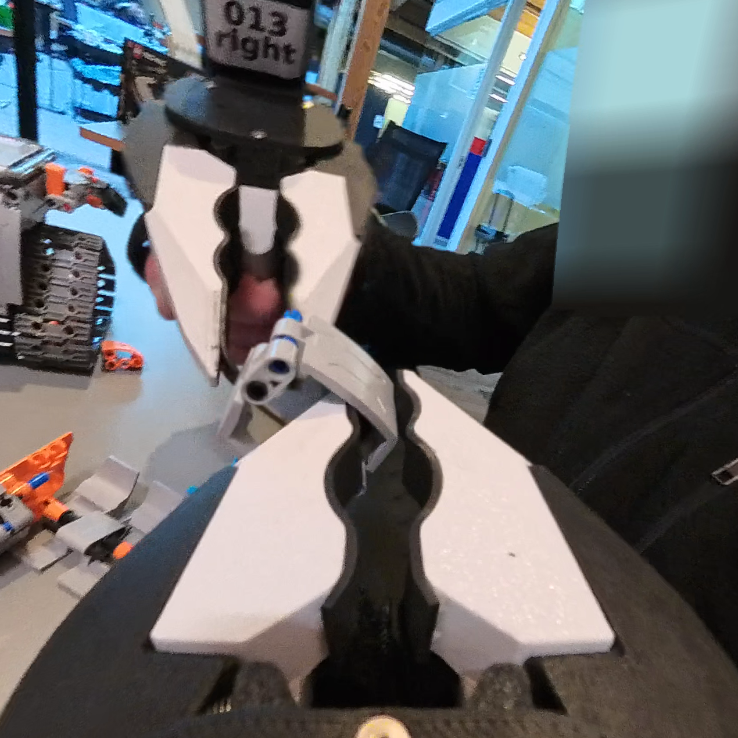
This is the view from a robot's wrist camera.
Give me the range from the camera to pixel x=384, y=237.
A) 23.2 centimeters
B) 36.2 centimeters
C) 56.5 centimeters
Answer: B
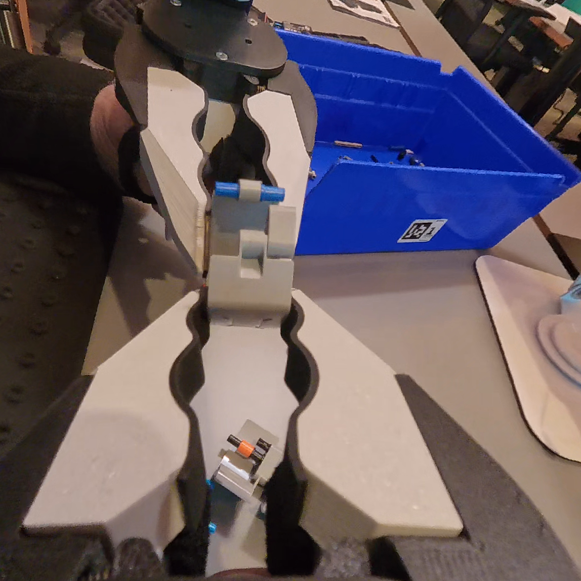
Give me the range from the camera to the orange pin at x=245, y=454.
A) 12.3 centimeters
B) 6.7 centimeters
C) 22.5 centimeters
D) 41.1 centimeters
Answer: C
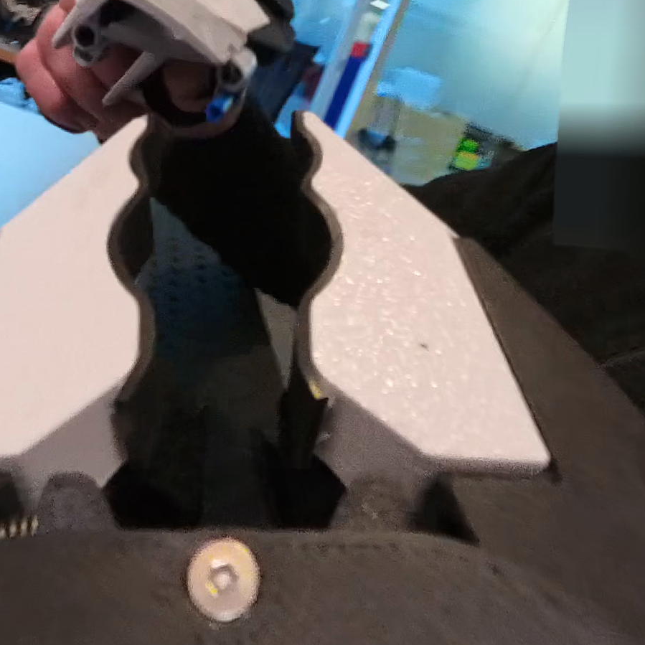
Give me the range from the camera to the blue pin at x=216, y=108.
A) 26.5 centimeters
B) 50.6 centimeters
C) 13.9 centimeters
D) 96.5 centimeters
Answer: C
